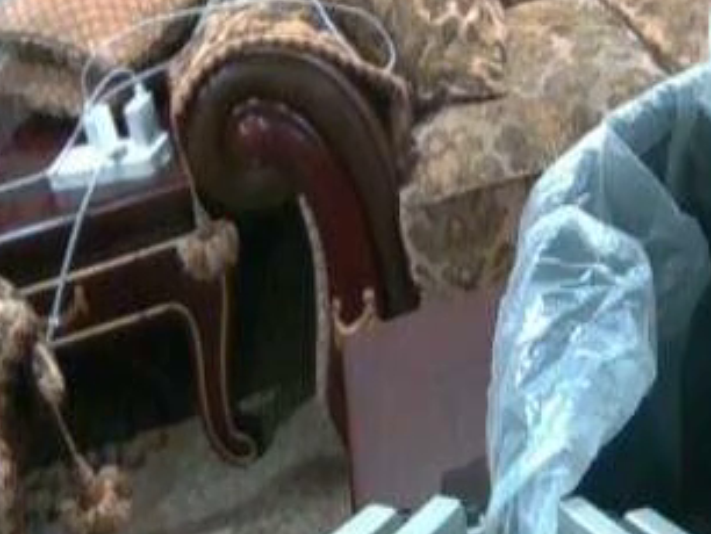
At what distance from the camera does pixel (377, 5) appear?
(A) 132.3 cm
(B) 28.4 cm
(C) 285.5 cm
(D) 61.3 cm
A
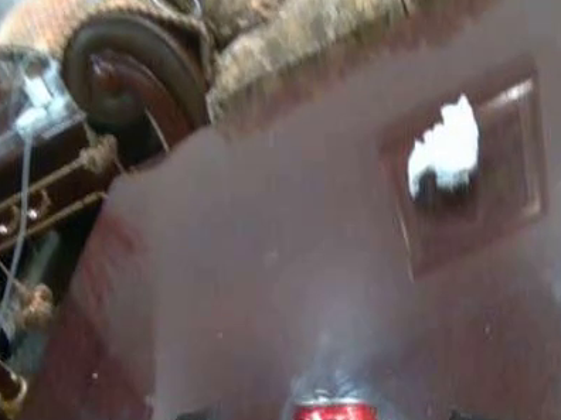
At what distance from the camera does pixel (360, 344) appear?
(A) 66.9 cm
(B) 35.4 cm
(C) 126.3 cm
B
